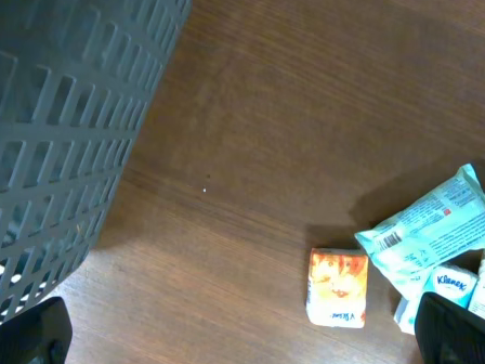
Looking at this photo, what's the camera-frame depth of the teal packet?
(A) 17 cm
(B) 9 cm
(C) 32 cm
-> (C)
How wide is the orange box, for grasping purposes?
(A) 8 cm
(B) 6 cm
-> (B)
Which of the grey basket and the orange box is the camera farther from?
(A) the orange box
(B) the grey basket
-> (A)
